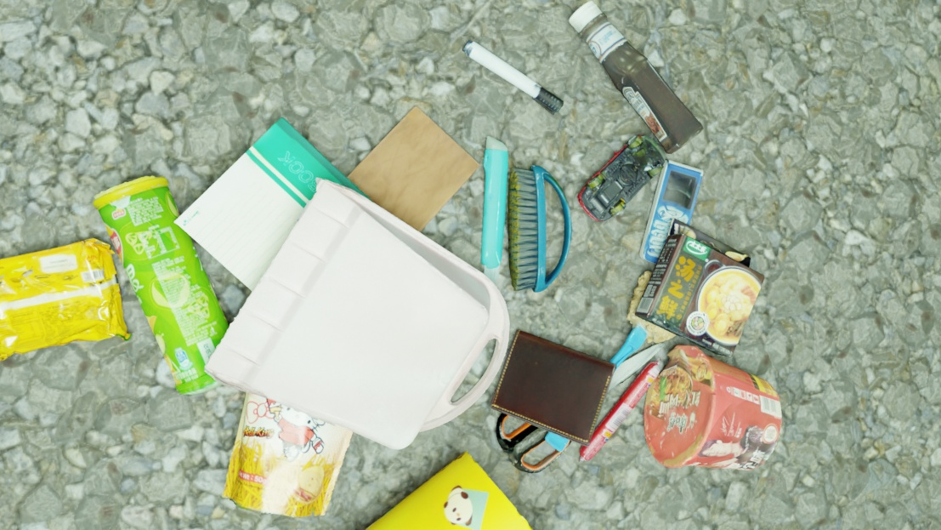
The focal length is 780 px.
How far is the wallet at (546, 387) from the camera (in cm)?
87.9
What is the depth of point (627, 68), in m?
0.869
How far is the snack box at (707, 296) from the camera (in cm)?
88.8
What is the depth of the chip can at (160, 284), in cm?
79.2
